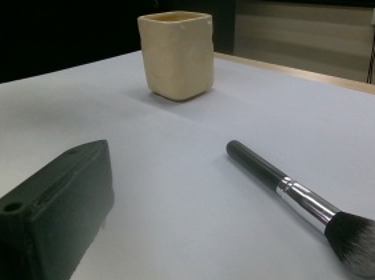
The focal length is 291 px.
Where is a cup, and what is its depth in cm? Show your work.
Position in the image: (176, 54)
Edges: (143, 60), (214, 51)
Apparent size = √((214 - 143)² + (60 - 51)²) = 72 px
Physical size ≈ 10.1 cm
Distance = focal length · physical size / apparent size = 291 · 10.1 / 72 = 40.8 cm
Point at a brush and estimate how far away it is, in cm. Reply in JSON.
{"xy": [290, 193], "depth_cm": 22.0}
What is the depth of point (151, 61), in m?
0.40
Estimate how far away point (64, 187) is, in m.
0.06
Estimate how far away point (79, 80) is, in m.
0.50
